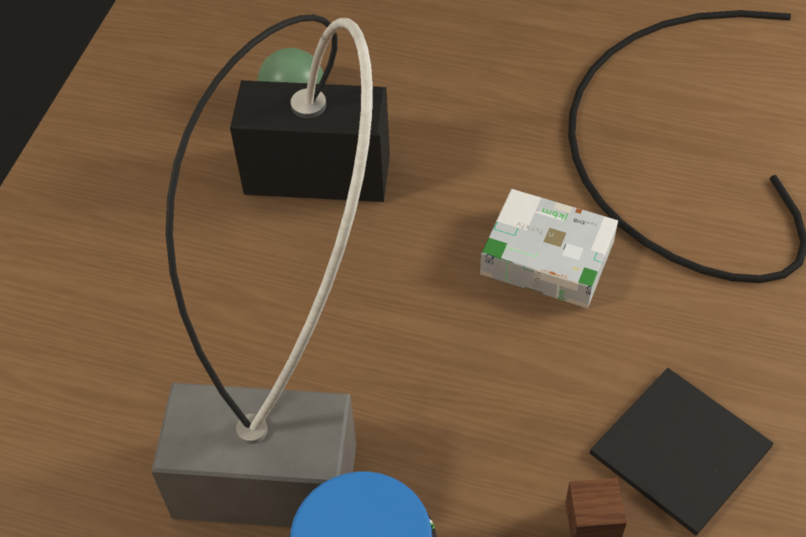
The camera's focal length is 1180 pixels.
Where along the depth axis is the tile @ (681,450), counting from the camera? about 81 cm
Straight-line distance, the box @ (548,247) to the block @ (595,508)? about 21 cm
Estimate the distance between the camera and the box @ (548,247). about 89 cm
Who is nearer to the camera, pixel (236,80) or pixel (310,385)? pixel (310,385)
closer to camera: pixel (368,162) or pixel (735,518)? pixel (735,518)
Need depth of pixel (725,467) from the camera. about 81 cm
How far does pixel (196,344) sit from the tile @ (681,450)? about 34 cm
Does pixel (196,344) lie farther from the camera than pixel (801,389)? (yes/no) no
